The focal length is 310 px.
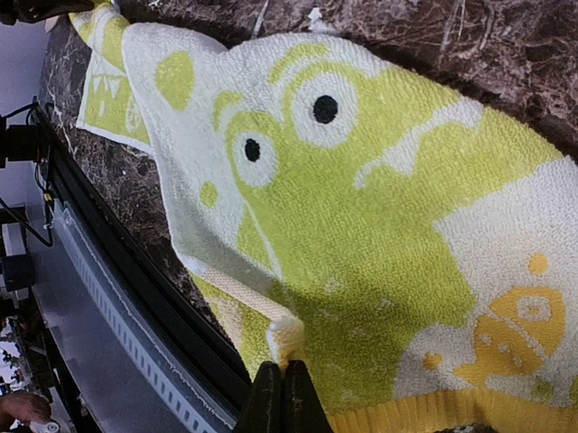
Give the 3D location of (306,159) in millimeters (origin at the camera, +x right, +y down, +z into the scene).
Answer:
(9, -21, 110)

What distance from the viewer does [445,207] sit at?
84 mm

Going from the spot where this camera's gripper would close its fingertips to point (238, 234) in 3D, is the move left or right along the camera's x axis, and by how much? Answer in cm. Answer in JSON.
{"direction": "left", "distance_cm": 1.9}

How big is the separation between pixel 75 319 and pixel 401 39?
49.7 cm

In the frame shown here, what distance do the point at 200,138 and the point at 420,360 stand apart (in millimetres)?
134

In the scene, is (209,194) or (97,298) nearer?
(209,194)

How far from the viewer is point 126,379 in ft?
0.906

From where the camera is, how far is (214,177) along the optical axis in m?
0.141

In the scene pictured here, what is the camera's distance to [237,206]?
5.39 inches

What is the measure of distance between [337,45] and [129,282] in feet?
0.781

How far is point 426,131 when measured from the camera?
0.267 feet

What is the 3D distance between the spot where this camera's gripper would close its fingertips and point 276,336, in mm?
13

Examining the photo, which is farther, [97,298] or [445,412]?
[97,298]

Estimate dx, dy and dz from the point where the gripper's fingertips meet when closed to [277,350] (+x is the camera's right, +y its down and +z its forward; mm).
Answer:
(-1, -9, 1)

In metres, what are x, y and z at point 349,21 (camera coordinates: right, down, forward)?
(0.028, -0.080, 0.107)

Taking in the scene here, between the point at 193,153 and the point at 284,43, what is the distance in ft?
0.230

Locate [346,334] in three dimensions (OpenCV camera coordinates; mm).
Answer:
(26, 47, 116)

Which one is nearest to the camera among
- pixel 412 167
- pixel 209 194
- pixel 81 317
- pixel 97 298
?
pixel 412 167

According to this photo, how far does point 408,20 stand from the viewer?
0.306ft

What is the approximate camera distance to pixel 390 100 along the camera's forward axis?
86mm

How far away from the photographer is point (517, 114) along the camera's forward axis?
0.077 meters

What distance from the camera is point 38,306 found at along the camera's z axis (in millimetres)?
638

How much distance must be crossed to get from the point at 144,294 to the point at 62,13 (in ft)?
0.941

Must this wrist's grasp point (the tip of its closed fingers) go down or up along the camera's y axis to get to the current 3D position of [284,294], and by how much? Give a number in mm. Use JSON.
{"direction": "up", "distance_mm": 19}

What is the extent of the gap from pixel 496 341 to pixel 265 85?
0.125m

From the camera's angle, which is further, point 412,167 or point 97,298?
point 97,298

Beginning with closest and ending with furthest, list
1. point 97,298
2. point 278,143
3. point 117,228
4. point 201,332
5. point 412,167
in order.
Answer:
point 412,167
point 278,143
point 201,332
point 117,228
point 97,298
